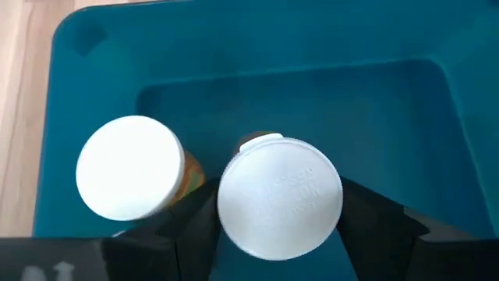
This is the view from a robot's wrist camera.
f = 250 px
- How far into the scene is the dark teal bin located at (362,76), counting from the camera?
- About 19.2 centimeters
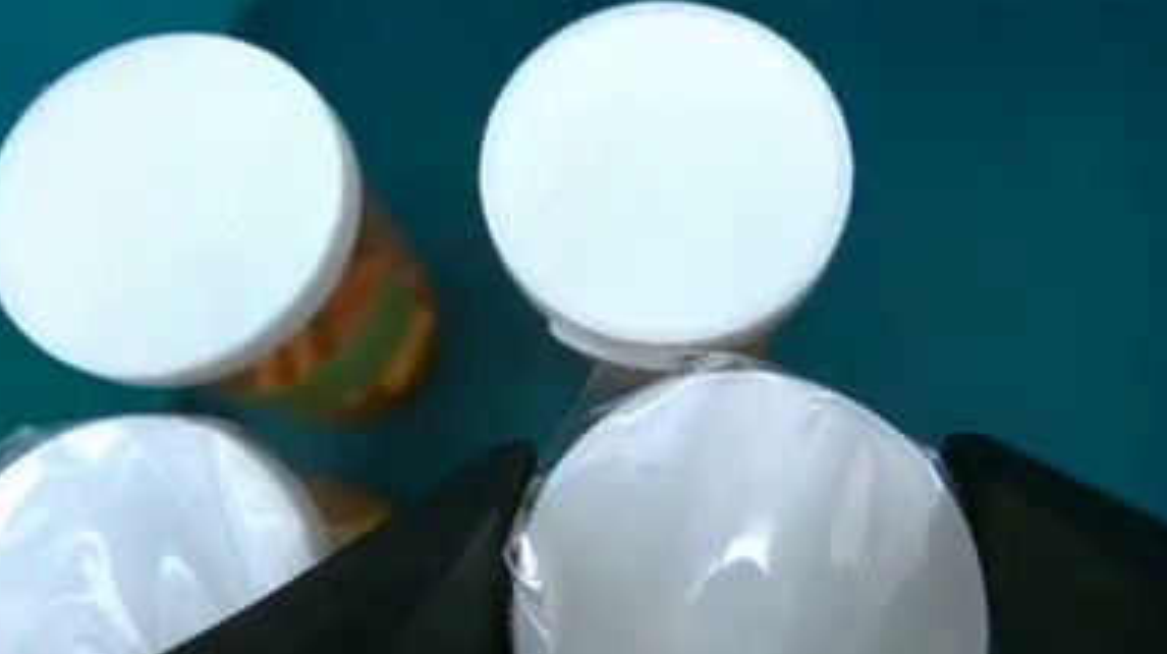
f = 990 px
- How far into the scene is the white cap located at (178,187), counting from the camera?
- About 12.2 centimeters
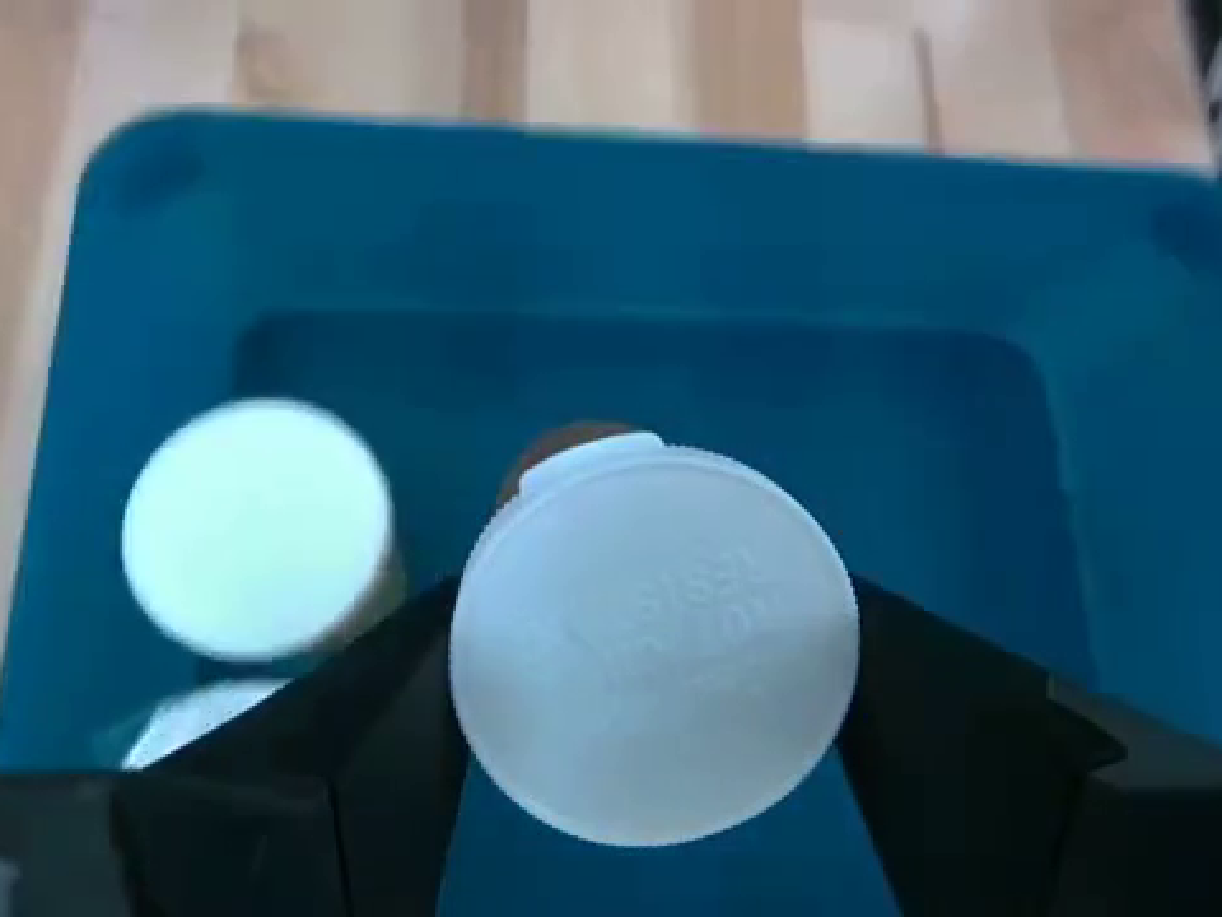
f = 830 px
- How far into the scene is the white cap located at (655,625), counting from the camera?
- About 8.7 centimeters
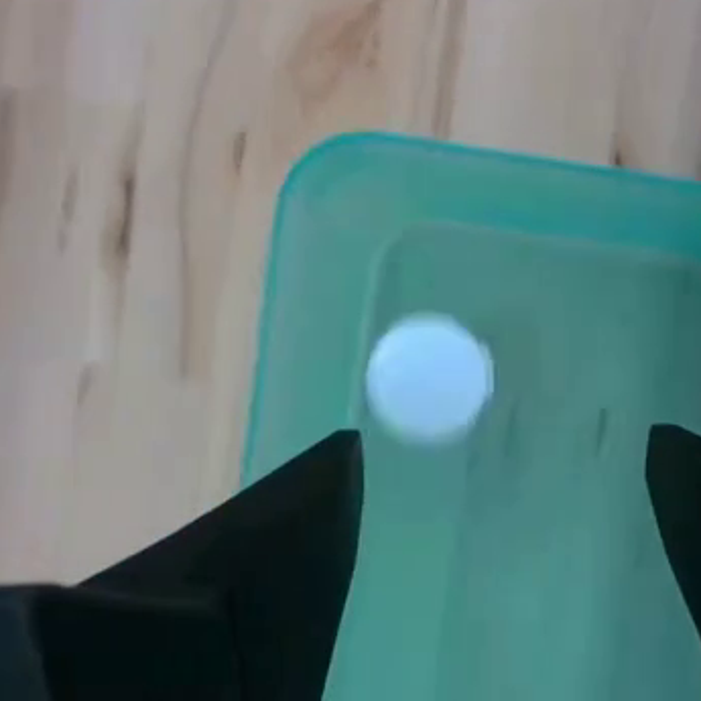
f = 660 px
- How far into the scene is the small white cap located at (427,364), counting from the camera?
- About 14.0 centimeters
